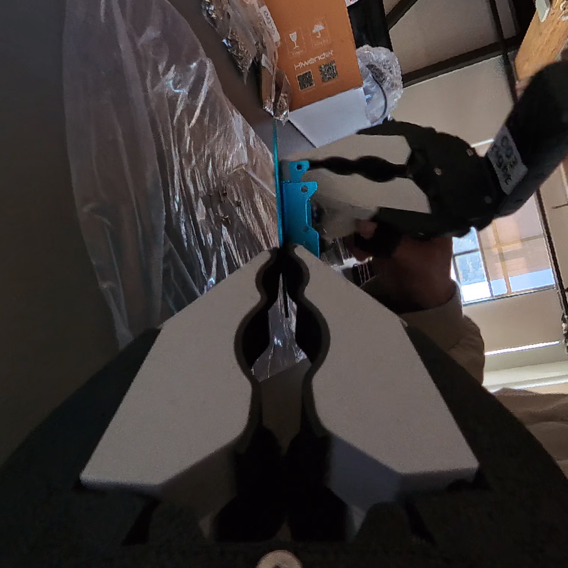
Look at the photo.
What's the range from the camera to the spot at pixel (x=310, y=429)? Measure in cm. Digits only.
7.4
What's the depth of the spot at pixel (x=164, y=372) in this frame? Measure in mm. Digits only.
84
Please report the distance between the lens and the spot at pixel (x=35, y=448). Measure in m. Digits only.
0.069
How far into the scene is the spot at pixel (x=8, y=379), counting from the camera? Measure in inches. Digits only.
3.8
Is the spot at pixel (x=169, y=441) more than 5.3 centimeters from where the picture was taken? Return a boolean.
true
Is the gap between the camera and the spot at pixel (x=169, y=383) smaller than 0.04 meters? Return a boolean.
false
